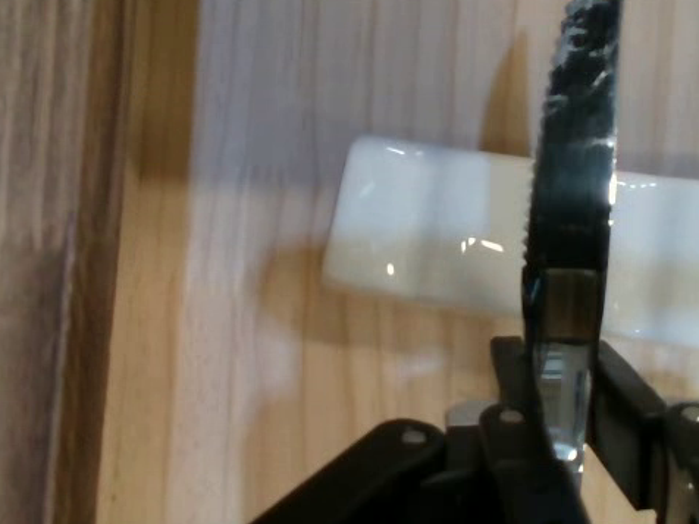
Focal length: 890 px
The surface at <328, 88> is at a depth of 10.0in.
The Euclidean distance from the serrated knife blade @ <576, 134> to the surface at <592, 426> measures 2.4in.
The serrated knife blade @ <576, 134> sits 5.6in from the camera.
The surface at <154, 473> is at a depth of 10.3in.
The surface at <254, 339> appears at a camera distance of 10.1in.
